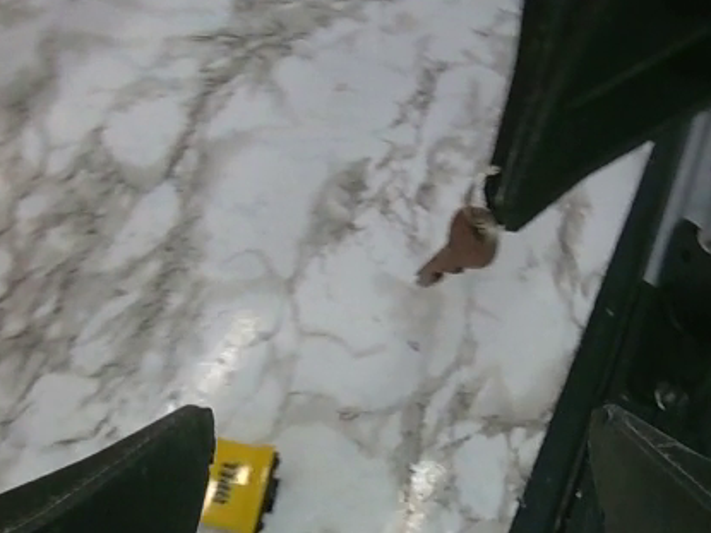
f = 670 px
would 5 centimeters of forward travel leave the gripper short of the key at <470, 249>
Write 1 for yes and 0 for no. 1
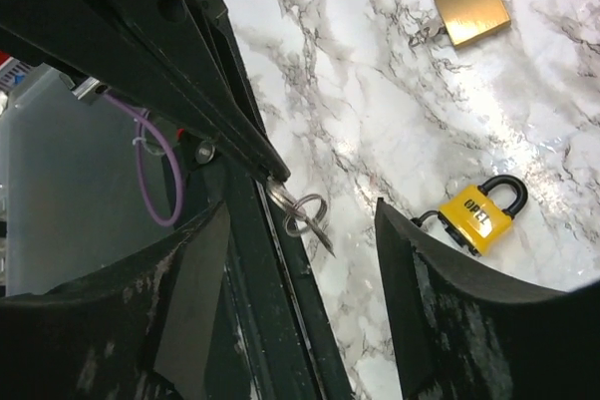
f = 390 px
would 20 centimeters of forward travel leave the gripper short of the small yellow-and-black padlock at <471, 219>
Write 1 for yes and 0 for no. 0
